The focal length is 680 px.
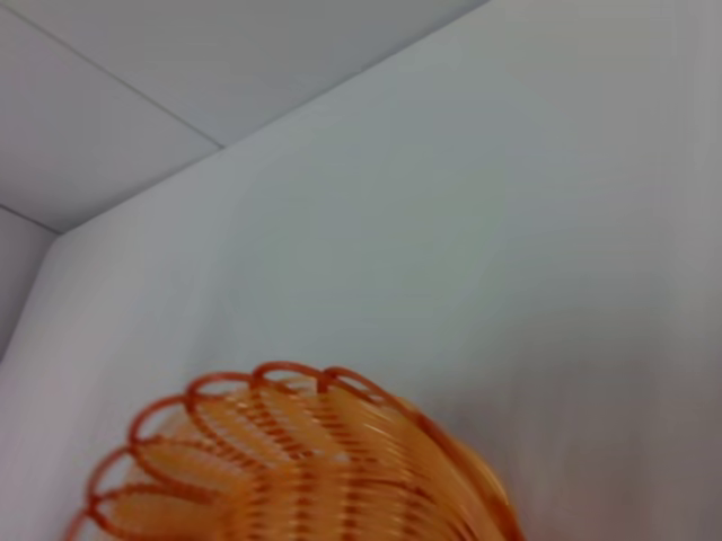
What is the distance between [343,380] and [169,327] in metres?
0.246

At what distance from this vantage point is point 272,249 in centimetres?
49.3

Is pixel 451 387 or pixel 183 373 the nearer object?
pixel 451 387

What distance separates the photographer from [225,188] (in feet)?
1.963

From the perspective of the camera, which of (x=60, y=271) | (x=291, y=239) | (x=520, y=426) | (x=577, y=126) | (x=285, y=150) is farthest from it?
(x=60, y=271)

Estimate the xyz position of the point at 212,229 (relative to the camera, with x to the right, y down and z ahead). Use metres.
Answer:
(-0.132, -0.037, 0.582)

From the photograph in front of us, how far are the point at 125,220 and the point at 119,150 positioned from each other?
10.5cm

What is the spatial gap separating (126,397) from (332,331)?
0.823 feet

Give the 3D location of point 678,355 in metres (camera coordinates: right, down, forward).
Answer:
(0.110, 0.030, 0.245)

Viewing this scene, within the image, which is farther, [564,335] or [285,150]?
[285,150]

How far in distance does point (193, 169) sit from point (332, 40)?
0.255 m

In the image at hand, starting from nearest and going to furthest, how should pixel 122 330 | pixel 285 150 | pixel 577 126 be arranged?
pixel 577 126 → pixel 285 150 → pixel 122 330

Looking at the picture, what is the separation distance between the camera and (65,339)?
73.1 cm

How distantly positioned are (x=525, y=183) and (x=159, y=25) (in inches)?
11.83

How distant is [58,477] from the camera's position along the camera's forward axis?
59.5 cm

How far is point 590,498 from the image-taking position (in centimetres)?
24.6

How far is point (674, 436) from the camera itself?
235 mm

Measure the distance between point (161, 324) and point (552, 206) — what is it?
373 millimetres

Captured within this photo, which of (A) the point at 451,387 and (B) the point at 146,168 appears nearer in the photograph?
(A) the point at 451,387

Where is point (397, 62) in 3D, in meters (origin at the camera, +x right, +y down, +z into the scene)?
(0.020, -0.145, 0.473)

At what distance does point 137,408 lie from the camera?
1.775 feet

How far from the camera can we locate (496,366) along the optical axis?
301 millimetres

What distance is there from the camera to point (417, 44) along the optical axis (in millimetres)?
465
